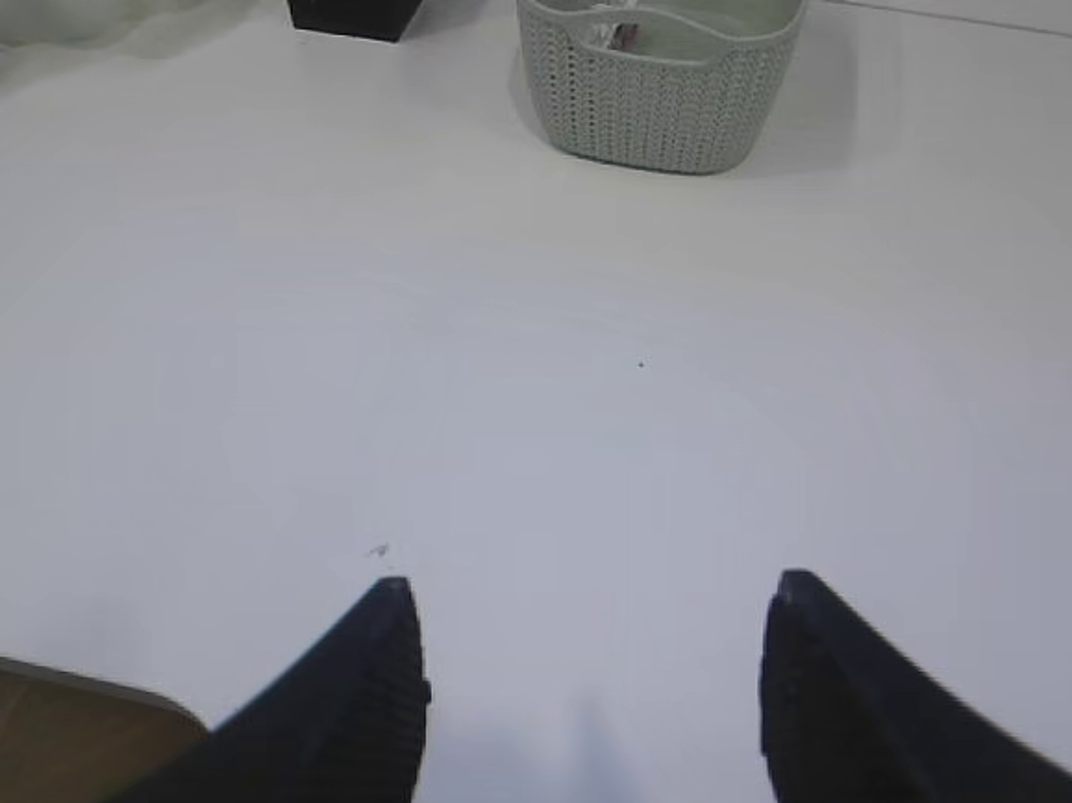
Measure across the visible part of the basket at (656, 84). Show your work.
Actual size ≈ 13.5 cm
Edge pixels: (528, 87), (778, 87)
Apparent size = 778 − 528 = 250 px
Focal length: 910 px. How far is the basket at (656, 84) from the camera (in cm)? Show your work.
Distance = focal length × actual size ÷ apparent size = 910 × 13.5 ÷ 250 = 49.1 cm
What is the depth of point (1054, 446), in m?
0.410
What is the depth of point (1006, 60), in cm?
61.0
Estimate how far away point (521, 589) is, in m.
0.356
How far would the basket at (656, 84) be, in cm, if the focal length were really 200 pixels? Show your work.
Distance = focal length × actual size ÷ apparent size = 200 × 13.5 ÷ 250 = 10.8 cm
